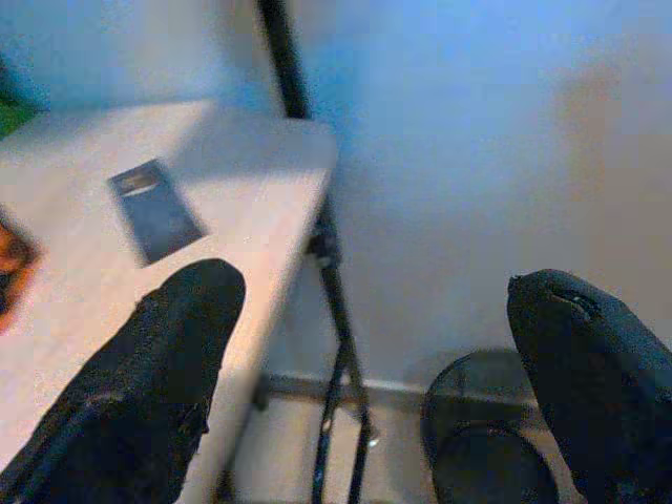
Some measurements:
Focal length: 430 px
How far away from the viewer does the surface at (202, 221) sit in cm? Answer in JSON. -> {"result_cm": 27.3}
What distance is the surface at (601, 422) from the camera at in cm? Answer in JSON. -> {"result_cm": 7.0}
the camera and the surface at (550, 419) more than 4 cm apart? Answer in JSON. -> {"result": true}
